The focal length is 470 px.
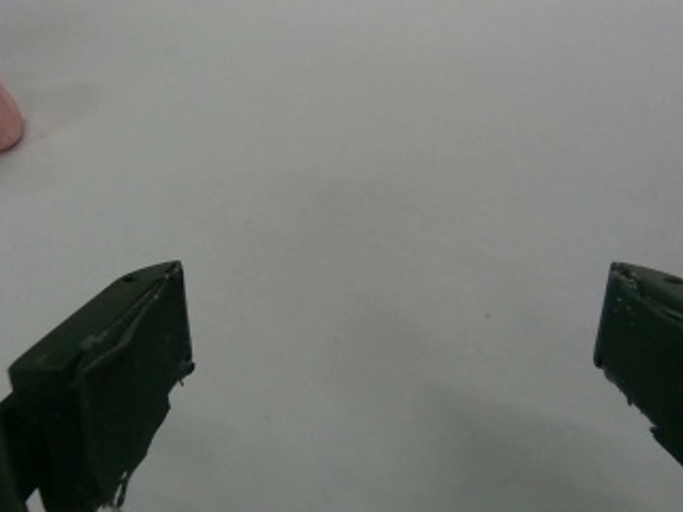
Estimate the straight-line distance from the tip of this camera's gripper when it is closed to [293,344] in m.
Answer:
0.047

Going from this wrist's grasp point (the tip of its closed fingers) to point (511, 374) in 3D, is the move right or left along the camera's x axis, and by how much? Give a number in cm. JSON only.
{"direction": "right", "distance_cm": 3.9}

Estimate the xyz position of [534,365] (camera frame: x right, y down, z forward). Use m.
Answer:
(0.058, 0.033, 0.137)

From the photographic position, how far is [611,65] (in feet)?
0.696

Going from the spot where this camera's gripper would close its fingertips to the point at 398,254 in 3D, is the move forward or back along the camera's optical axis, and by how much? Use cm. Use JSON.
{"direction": "forward", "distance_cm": 4.9}

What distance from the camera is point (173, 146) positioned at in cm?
19.7

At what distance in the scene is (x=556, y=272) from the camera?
0.504ft

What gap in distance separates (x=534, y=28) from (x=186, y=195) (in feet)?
0.620

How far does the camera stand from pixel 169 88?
0.221 meters

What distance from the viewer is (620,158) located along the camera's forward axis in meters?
0.180

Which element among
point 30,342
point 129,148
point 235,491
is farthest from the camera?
point 129,148

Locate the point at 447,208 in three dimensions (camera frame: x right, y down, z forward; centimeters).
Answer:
(3.9, -1.8, 17.1)

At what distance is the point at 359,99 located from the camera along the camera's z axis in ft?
0.682

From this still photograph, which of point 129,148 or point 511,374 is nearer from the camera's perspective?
point 511,374

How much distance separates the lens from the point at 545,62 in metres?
0.216

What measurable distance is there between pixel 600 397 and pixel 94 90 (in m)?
0.245

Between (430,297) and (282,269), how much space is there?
0.166 ft

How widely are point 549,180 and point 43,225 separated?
19.3cm

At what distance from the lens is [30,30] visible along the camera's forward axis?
0.258 m

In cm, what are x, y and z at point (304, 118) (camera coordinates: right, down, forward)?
(-1.6, -6.0, 20.3)

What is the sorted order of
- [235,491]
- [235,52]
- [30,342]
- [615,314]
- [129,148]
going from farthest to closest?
[235,52]
[129,148]
[30,342]
[235,491]
[615,314]

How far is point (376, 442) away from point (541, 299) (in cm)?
7.0

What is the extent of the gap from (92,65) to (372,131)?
0.151 metres

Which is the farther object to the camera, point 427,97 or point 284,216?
point 427,97

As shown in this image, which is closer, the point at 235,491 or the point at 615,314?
the point at 615,314

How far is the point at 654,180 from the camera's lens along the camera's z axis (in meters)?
0.173

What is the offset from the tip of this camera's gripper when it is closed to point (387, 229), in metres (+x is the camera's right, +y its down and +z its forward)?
(0.005, -0.016, 0.055)
